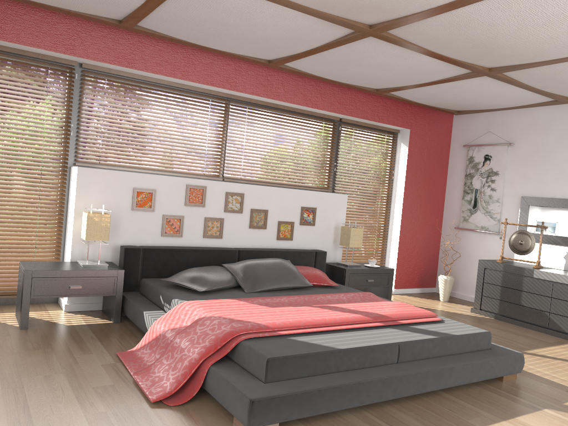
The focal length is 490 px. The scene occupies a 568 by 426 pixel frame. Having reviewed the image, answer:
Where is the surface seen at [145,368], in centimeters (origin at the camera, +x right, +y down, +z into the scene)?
(-80, 90, 286)

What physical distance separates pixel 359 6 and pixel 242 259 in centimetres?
254

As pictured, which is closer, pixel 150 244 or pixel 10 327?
pixel 10 327

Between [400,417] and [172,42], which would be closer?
[400,417]

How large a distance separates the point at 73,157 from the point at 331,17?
2509 mm

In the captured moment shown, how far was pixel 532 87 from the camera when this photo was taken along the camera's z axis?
467 centimetres

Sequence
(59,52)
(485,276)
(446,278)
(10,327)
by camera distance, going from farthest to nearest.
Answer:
(446,278)
(485,276)
(59,52)
(10,327)

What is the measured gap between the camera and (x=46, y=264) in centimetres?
378

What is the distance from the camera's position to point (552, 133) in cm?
551

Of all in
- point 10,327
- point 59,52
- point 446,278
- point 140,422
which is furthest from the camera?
point 446,278

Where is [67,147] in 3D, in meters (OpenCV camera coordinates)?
(-1.86, -0.56, 4.23)

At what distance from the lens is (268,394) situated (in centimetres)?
230

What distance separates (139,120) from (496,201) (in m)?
4.26

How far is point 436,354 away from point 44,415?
7.38 ft

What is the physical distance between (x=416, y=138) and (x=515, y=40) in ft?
9.72

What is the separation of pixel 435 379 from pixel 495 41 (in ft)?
7.56

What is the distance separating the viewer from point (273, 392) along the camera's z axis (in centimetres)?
233

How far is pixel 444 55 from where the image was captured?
3970 millimetres

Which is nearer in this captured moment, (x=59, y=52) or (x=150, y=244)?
(x=59, y=52)

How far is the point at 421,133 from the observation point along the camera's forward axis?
6.33 meters

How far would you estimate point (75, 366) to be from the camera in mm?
2906

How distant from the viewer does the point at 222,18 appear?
3.49 m

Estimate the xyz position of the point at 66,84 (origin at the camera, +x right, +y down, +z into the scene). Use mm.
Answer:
(-1854, -1096, 4199)
